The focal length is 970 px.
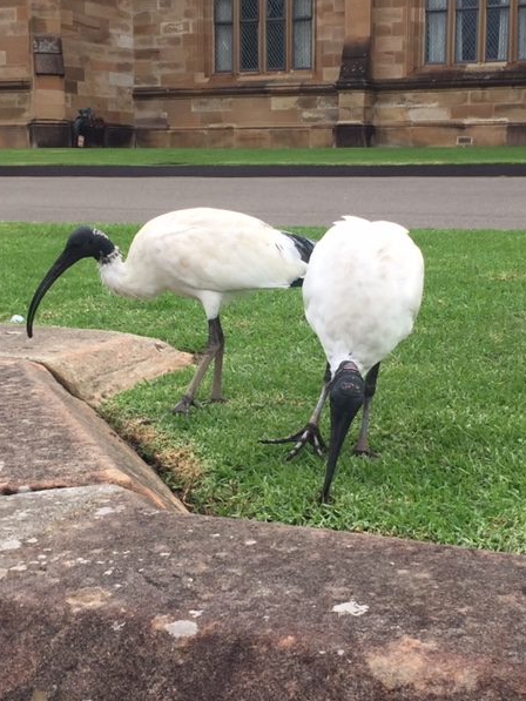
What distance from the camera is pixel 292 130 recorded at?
2630cm

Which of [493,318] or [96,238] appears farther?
[493,318]

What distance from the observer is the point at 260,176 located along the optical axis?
17.7 m

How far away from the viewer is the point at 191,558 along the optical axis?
2.06m

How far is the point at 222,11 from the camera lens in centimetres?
2754

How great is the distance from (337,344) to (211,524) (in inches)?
38.2

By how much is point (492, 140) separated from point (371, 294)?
22.6 metres

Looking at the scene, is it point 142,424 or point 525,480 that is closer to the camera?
point 525,480

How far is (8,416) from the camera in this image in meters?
3.20

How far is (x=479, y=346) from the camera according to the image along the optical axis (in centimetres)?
490

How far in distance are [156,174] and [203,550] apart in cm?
1664

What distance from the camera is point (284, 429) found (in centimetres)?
371

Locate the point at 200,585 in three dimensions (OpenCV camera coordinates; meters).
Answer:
(-0.13, 0.47, 1.94)

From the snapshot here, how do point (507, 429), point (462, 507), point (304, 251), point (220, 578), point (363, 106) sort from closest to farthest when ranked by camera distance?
point (220, 578)
point (462, 507)
point (507, 429)
point (304, 251)
point (363, 106)

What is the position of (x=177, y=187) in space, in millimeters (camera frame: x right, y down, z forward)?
(-1376, -2638, 15709)

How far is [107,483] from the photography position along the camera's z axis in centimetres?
259

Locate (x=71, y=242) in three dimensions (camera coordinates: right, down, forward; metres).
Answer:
(-0.81, -0.46, 4.12)

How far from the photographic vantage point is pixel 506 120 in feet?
79.3

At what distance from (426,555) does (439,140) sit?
941 inches

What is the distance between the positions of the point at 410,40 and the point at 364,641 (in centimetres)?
2508

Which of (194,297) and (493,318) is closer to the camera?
(194,297)

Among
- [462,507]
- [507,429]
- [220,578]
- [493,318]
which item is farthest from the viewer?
[493,318]

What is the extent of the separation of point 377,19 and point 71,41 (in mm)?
8174
